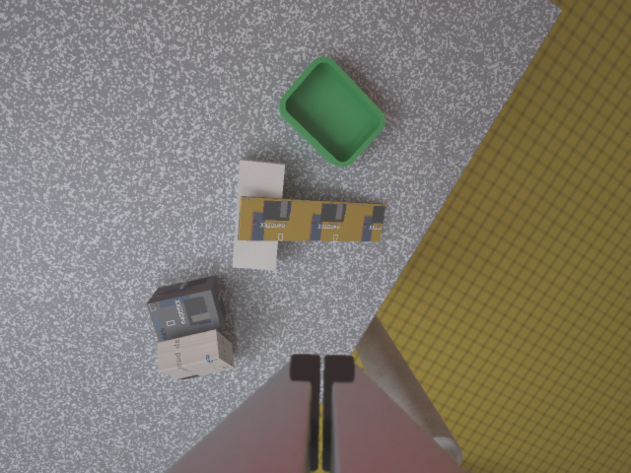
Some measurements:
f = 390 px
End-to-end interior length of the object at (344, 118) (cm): 9.9 cm
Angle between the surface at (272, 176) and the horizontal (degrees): 0 degrees
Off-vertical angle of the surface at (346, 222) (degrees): 74 degrees
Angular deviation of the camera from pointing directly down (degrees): 16 degrees
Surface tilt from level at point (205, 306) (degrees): 0 degrees
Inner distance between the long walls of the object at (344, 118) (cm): 7.0 cm
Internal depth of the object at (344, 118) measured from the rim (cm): 3.2 cm
